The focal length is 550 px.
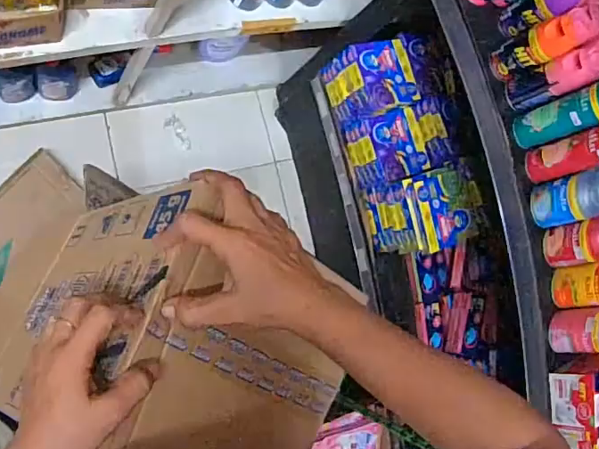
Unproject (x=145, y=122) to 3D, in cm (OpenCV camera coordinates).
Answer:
(-38.3, -25.5, 131.9)

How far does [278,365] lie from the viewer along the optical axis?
477mm

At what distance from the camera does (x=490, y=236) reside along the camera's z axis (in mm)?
1231

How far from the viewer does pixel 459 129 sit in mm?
1132

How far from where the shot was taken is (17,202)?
1.127 m

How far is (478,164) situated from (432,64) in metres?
0.238

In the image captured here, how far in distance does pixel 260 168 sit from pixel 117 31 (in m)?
0.614

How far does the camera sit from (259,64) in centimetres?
141.2

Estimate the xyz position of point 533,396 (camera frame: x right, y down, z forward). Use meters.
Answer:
(0.399, 0.284, 0.819)

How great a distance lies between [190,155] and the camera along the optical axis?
135.0 cm

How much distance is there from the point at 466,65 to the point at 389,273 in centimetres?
53.6

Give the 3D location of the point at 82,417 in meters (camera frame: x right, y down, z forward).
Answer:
(-0.130, 0.128, 0.318)

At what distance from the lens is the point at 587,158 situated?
712 mm

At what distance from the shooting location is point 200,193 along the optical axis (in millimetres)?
426

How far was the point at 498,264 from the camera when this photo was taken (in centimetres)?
121.9

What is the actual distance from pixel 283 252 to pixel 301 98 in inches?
41.79
